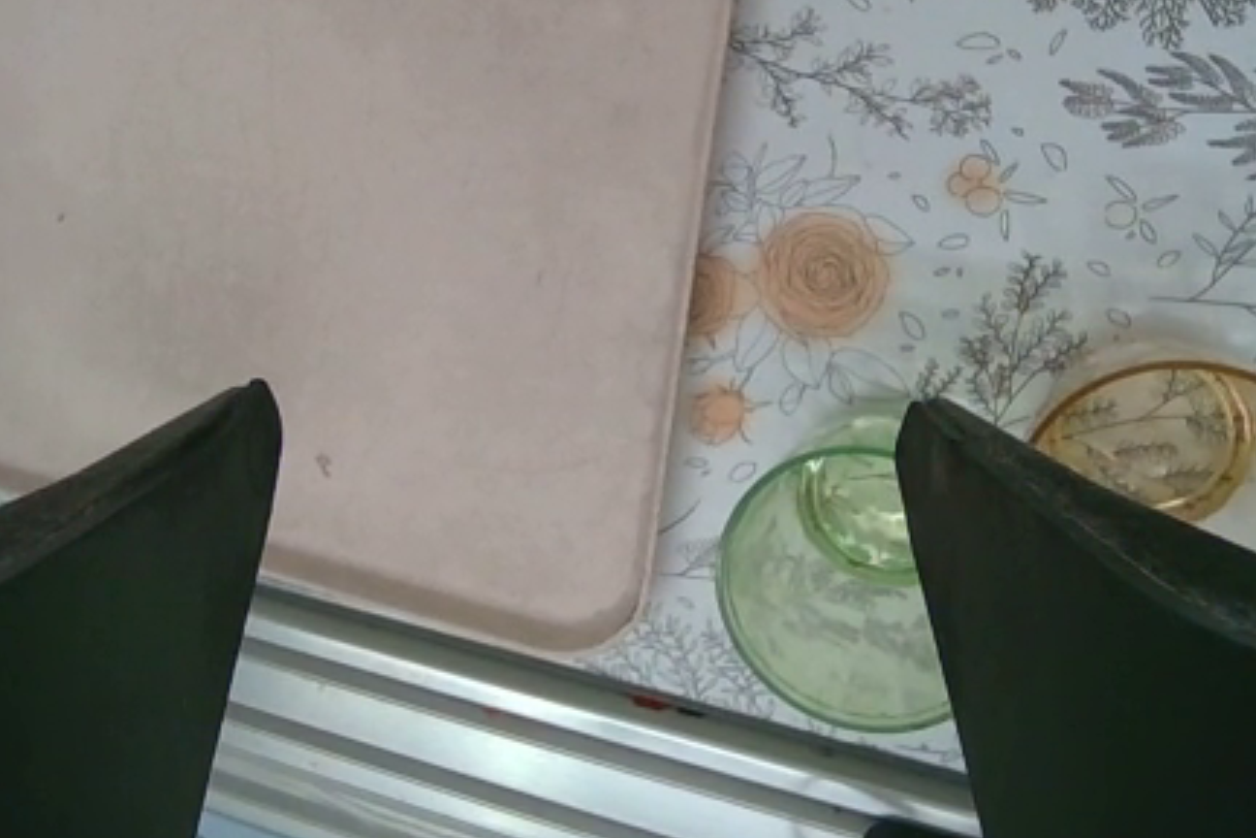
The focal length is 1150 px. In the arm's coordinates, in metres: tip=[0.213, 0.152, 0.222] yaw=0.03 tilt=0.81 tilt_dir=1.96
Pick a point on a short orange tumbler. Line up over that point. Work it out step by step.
Short orange tumbler: at (1205, 467)
Going straight down, the gripper lands at: (834, 253)
Error right in the image ≈ 0.105 m
Error up in the image ≈ -0.056 m
Image right, in the arm's axes = (cos(yaw), sin(yaw)) = (cos(0.03), sin(0.03)) = (1.000, 0.030)
Image up, in the arm's axes = (-sin(yaw), cos(yaw)) = (-0.030, 1.000)
Move = error right × image right + error up × image up = 0.105 × (1.000, 0.030) + (-0.056) × (-0.030, 1.000) = (0.107, -0.053) m
Goal = tip + move = (0.213, 0.152) + (0.107, -0.053) = (0.320, 0.099) m
Length of the move = √(0.107² + (-0.053)²) = 0.119 m
Lined up before the move (within 0.02 m)? 0.119 ≥ 0.02, so no
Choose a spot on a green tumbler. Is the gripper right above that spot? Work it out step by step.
Green tumbler: at (841, 554)
Going straight down, the gripper lands at: (834, 253)
Error right in the image ≈ 0.005 m
Error up in the image ≈ -0.094 m
Image right, in the arm's axes = (cos(yaw), sin(yaw)) = (cos(0.03), sin(0.03)) = (1.000, 0.030)
Image up, in the arm's axes = (-sin(yaw), cos(yaw)) = (-0.030, 1.000)
Move = error right × image right + error up × image up = 0.005 × (1.000, 0.030) + (-0.094) × (-0.030, 1.000) = (0.008, -0.094) m
Goal = tip + move = (0.213, 0.152) + (0.008, -0.094) = (0.221, 0.058) m
Length of the move = √(0.008² + (-0.094)²) = 0.094 m
Lined up (within 0.02 m)? 0.094 ≥ 0.02, so no
